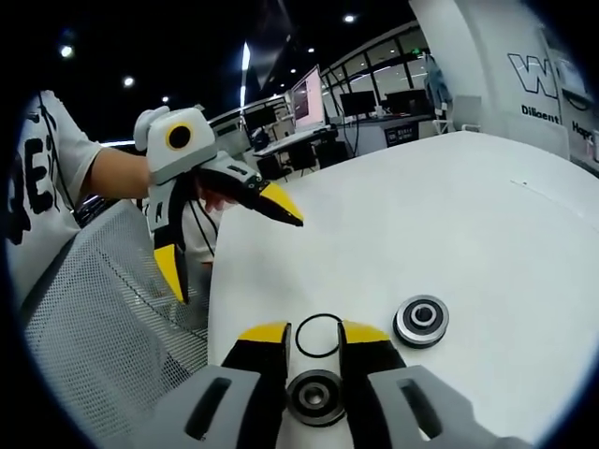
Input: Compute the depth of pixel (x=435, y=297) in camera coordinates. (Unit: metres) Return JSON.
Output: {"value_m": 0.124}
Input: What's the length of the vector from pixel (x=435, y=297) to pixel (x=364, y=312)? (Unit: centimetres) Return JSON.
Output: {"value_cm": 6.3}
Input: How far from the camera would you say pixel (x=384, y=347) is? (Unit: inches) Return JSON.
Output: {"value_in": 2.7}
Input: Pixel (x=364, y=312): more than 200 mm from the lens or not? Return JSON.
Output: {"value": false}
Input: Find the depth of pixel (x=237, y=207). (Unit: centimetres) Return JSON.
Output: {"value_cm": 53.0}
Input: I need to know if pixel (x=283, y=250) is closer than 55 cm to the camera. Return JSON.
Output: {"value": true}
